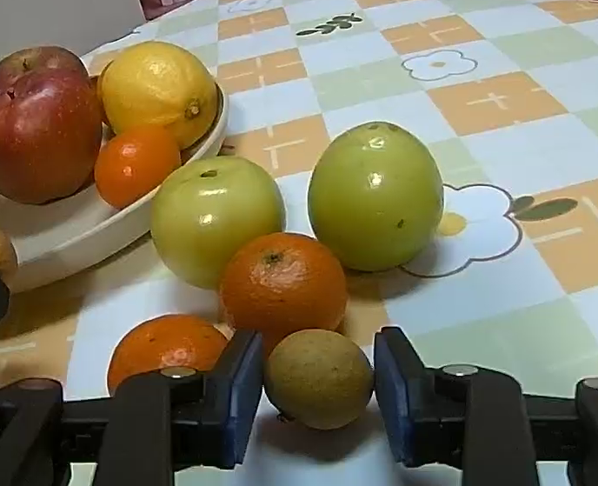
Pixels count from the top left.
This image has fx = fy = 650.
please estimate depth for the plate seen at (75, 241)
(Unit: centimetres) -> 23.6 cm
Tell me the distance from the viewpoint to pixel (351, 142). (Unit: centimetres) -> 20.9 cm
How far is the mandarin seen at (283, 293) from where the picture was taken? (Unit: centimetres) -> 18.8 cm
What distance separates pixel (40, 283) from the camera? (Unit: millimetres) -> 244 mm
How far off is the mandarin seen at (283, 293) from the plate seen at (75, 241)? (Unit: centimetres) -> 9.4 cm
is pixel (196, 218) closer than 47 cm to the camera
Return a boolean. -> true
